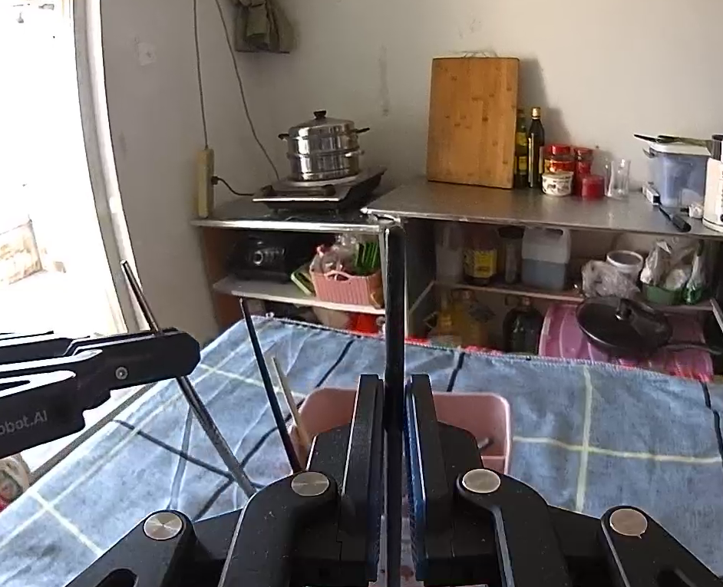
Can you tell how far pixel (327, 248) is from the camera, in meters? It's about 1.518 meters away.
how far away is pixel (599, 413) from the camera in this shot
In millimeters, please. Its depth is about 474 millimeters.
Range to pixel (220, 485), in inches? Looks like 17.3 inches.
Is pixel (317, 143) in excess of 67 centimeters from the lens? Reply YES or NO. YES
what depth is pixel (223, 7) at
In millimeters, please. Its depth is about 1461 millimeters.
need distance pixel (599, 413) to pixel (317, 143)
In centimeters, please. Estimated: 120.8 centimeters.
